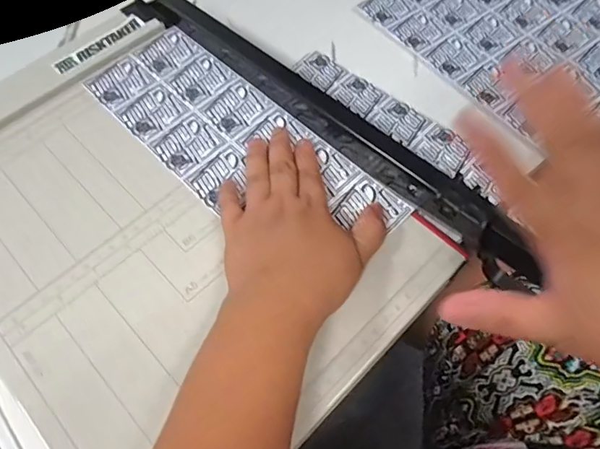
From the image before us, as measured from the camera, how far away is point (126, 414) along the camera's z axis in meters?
0.250

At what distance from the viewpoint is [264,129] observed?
1.126 feet

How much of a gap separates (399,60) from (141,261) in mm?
288

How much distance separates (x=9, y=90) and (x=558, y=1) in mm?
496

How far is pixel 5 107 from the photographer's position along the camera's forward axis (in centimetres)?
35.8

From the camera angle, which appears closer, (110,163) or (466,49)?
(110,163)

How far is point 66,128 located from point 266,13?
0.745ft

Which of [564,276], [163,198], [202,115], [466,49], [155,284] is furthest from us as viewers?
[466,49]

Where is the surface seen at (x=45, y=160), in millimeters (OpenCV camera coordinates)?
(-185, -47, 333)

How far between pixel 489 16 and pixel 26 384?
47.4 centimetres

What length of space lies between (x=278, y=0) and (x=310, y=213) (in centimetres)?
28.8

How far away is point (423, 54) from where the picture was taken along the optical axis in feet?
1.358

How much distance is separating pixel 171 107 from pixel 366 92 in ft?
0.540

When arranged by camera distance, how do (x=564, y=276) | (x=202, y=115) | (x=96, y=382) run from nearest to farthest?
(x=564, y=276)
(x=96, y=382)
(x=202, y=115)

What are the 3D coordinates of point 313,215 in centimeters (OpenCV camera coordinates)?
(0.8, -0.5, 27.6)

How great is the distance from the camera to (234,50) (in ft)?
1.170

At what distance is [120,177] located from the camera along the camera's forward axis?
0.326 meters

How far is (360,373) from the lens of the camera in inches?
10.23

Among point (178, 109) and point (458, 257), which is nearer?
point (458, 257)

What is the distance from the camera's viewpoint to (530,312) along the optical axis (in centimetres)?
19.4

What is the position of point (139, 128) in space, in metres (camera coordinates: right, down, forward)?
(-0.121, -0.072, 0.345)

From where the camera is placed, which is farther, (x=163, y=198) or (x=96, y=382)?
(x=163, y=198)

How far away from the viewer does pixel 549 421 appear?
1.145 feet
